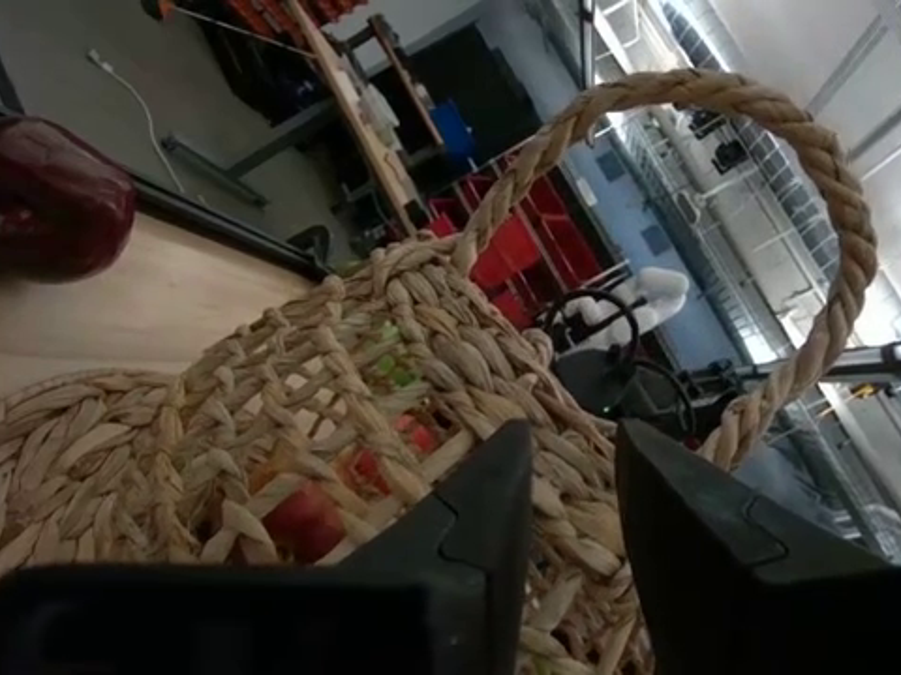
1. How far is the dark red apple at pixel [25, 195] displaced sideways from the gripper fingers? In millimeters, please. No need to be exact.
left by 230 millimetres
2. What's the approach-axis offset to the dark red apple at pixel [25, 195] from the fingertips? In millimeters, please. No need to be exact.
approximately 172 millimetres
3. How should the TCP move vertically in its camera image, up or down, to point straight at the dark red apple at pixel [25, 195]?
up
